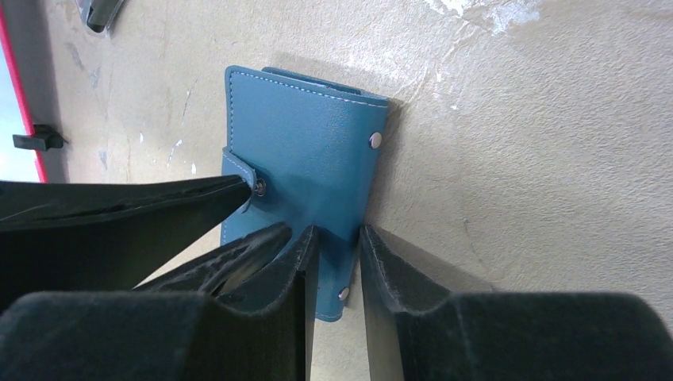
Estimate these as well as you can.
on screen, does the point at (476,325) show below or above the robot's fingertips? below
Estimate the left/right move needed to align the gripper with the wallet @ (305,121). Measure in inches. 0.5 inches to the left
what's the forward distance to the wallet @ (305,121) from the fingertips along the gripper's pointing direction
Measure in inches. 1.1 inches
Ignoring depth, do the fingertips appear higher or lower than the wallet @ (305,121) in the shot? lower
